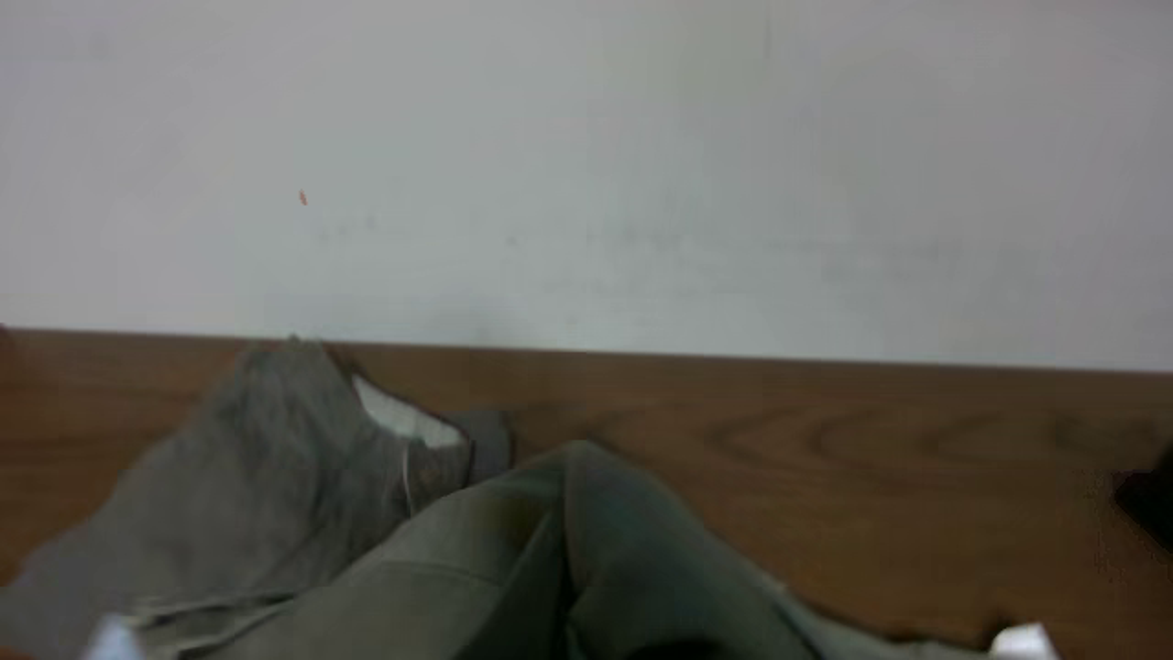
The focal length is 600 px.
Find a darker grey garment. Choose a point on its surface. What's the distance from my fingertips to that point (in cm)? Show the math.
Where the fingertips would meet: pixel (585, 541), depth ≈ 9.5 cm
Darker grey garment: pixel (259, 501), depth ≈ 42.2 cm
Forward = object depth - fingertip depth = 42.2 - 9.5 = 32.7 cm
Right of the fingertips ≈ -23.6 cm
Down from the fingertips ≈ 8.8 cm
Straight-line distance = sqrt(forward^2 + right^2 + down^2) = sqrt(32.7^2 + (-23.6)^2 + 8.8^2) = 41.3 cm
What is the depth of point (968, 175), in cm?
48.3
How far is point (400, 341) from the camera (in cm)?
61.5
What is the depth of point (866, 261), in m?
0.541
